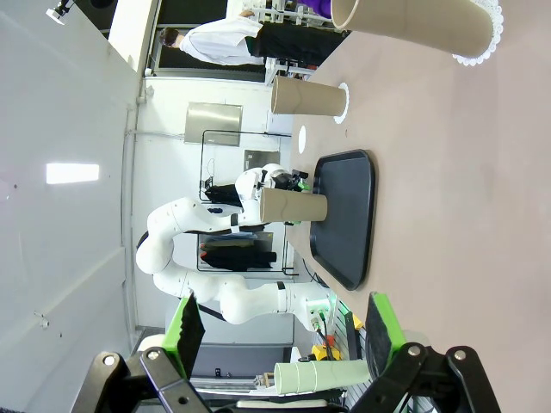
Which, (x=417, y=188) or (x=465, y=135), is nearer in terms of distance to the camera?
(x=465, y=135)

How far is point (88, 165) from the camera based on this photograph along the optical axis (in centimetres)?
280.5

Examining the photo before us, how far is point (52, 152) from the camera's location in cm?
213.1

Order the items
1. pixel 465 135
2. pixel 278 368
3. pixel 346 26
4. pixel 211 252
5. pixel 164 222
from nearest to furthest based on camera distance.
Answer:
pixel 346 26, pixel 465 135, pixel 278 368, pixel 164 222, pixel 211 252

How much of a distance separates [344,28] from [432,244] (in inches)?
10.45

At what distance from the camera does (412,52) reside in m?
0.386

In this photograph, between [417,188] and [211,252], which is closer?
[417,188]

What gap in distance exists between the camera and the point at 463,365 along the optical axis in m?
0.080

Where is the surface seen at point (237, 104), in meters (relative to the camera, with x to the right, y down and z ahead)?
(-0.618, -1.600, 4.310)

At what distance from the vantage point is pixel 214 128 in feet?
13.999

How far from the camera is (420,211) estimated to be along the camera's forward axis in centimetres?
38.2

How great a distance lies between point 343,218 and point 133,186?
412.5 cm

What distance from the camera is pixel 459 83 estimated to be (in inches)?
11.71

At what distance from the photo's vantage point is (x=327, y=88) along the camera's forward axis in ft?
2.132

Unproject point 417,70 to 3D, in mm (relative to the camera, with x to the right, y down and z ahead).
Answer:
(195, -203, 379)

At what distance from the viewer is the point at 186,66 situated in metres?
4.207

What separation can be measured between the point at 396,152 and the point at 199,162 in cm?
407.4

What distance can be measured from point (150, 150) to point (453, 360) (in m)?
4.569

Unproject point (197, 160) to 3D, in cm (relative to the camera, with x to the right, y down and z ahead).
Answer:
(-115.6, -76.5, 424.4)

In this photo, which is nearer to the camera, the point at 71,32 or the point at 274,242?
the point at 71,32

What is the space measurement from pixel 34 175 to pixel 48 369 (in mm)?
1612

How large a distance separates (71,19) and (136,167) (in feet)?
7.879

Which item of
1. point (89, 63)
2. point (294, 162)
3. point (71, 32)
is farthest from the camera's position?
point (89, 63)
